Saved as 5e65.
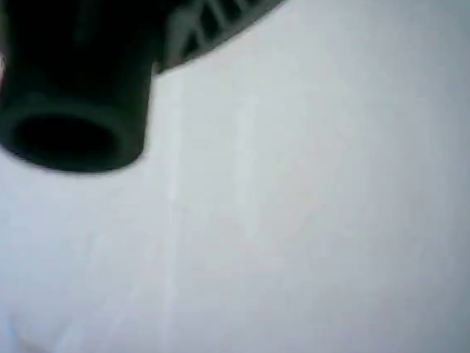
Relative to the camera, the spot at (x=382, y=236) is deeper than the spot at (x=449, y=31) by 5.1 cm.
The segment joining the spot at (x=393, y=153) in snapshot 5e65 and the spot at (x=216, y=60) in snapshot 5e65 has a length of 10.8 cm.
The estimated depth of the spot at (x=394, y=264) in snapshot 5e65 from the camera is 24.1 cm.
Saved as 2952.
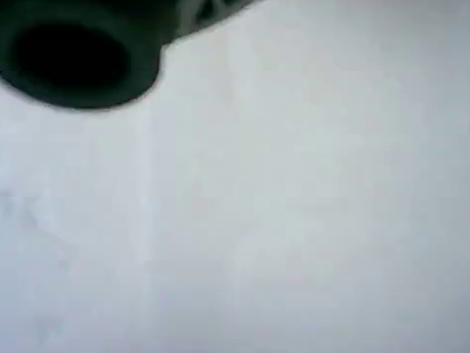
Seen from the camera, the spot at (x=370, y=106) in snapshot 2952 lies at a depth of 20.6 cm.
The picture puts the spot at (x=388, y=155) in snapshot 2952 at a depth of 21.4 cm.
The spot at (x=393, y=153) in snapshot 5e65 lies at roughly 20.9 cm from the camera.
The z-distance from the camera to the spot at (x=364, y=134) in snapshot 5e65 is 20.4 cm.
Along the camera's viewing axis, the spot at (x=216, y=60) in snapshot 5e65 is 18.9 cm out.
